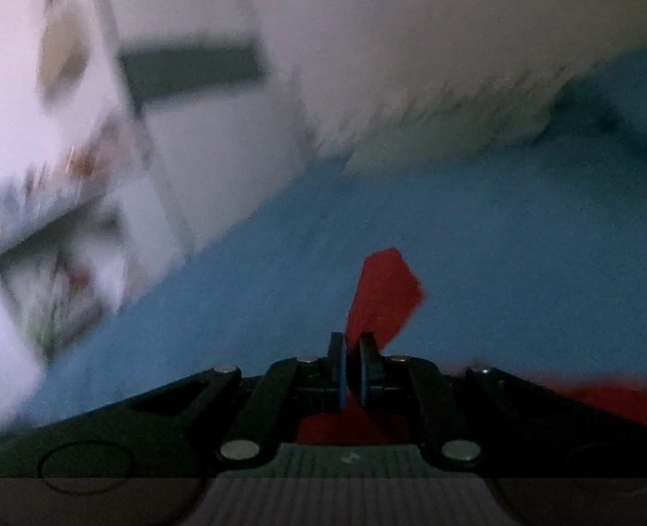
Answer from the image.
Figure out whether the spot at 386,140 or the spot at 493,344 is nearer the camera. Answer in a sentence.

Comparing the spot at 493,344 with the spot at 386,140, the nearer to the camera is the spot at 493,344.

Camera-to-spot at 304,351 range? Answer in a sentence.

From the lens, the spot at 304,351 is about 43.3 centimetres away.

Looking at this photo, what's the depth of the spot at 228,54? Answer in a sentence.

The camera sees the spot at 228,54 at a depth of 152.6 centimetres.

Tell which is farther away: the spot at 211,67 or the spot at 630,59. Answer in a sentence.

Checking the spot at 211,67 against the spot at 630,59, the farther from the camera turns out to be the spot at 211,67.

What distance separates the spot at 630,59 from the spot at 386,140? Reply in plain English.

Straight-line distance, the spot at 630,59 to the spot at 386,140: 79.3 centimetres.

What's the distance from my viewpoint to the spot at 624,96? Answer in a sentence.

The camera is separated from the spot at 624,96 by 58.7 centimetres.

